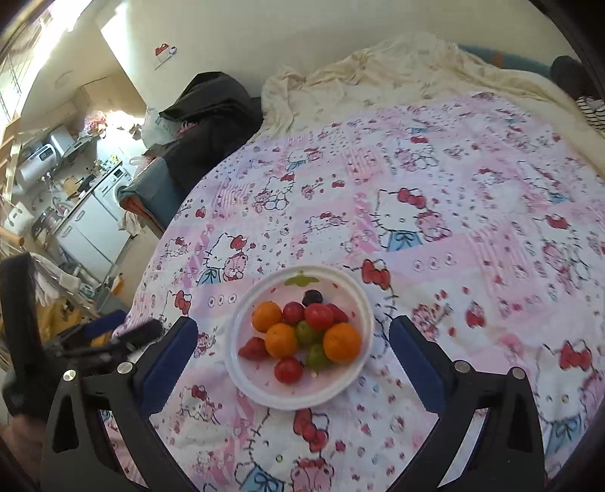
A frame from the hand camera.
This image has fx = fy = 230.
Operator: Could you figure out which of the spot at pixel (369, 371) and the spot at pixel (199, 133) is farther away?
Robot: The spot at pixel (199, 133)
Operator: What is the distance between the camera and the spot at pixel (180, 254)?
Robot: Approximately 46.5 centimeters
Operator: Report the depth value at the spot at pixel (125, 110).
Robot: Approximately 211.1 centimeters
